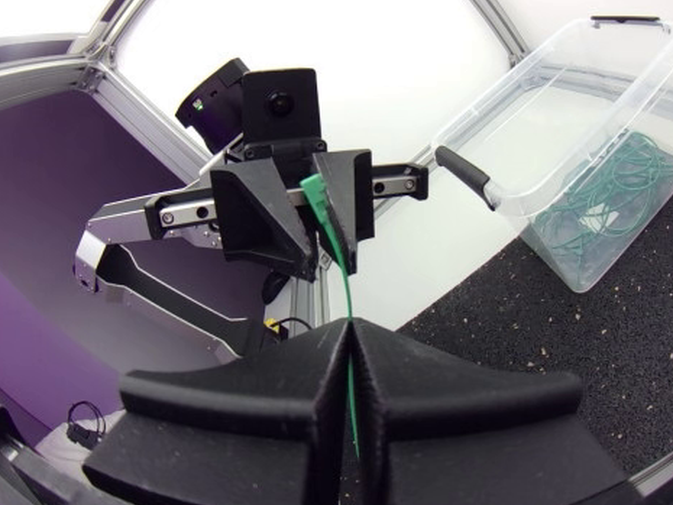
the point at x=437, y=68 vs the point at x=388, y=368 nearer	The point at x=388, y=368.
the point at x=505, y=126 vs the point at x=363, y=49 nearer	The point at x=505, y=126.
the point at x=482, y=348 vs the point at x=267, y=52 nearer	The point at x=482, y=348.
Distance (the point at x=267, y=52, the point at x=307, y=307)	54cm.
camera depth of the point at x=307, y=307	65cm.
